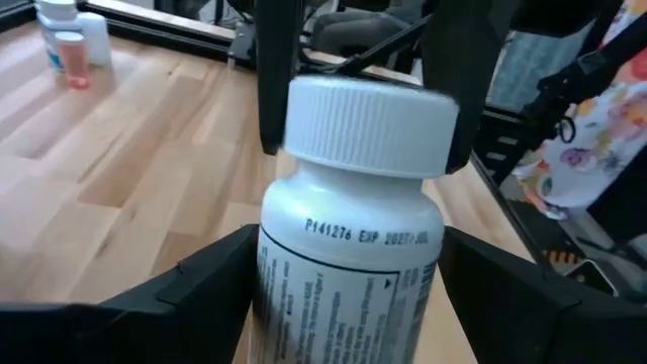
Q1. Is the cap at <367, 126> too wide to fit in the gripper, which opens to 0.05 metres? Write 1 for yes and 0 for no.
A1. 0

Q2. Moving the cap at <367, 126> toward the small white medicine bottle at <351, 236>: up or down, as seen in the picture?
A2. down

